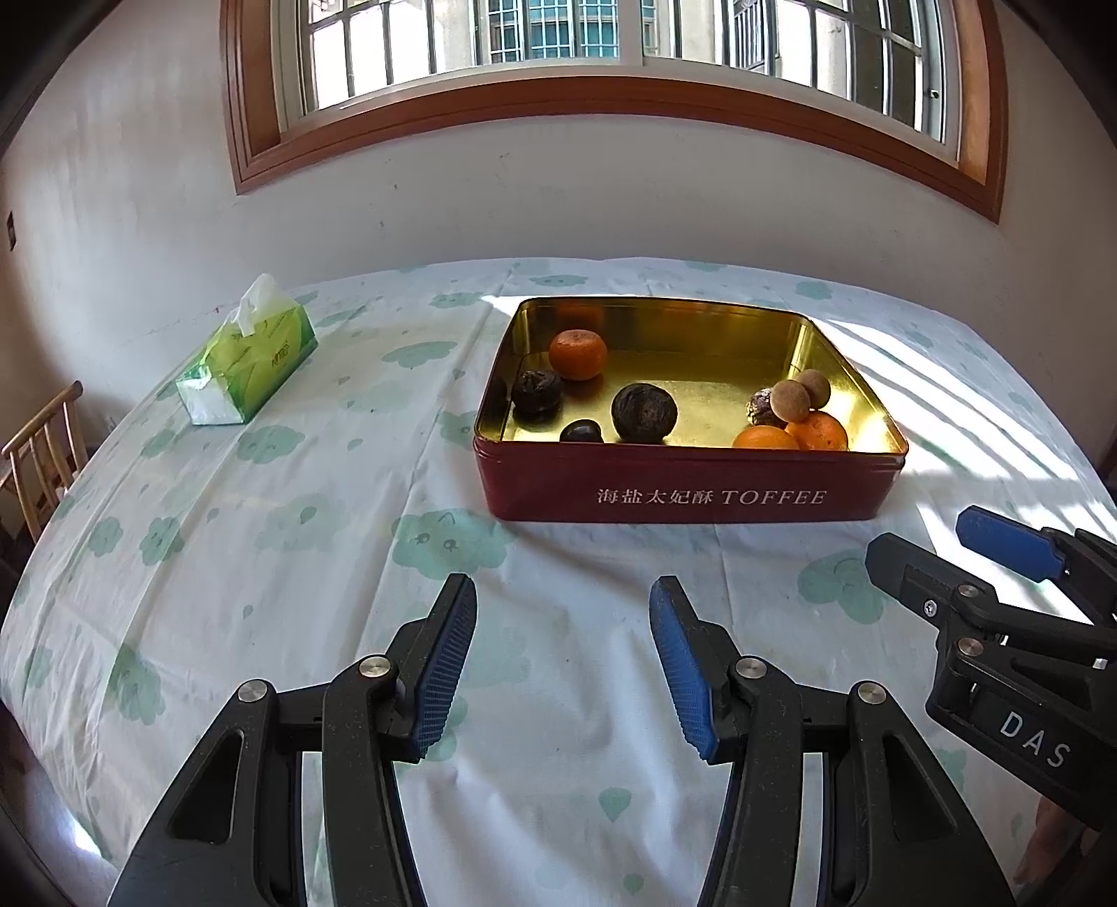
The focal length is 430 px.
> For this image, determine the depth of the green tissue pack.
About 29.3 cm.
> Given the red toffee tin and the orange, return the one closer to the camera.
The red toffee tin is in front.
> Let's figure out how wide the orange is.
roughly 4.2 cm
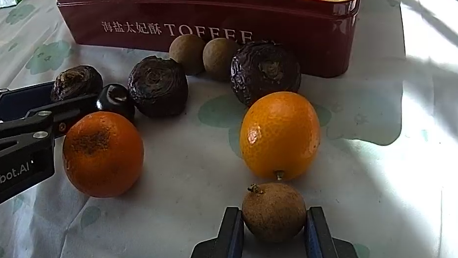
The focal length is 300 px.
> For this image, determine the depth of the smoother oval orange.
About 11.9 cm.
> Let's figure out how wide the small brown longan is.
roughly 2.5 cm
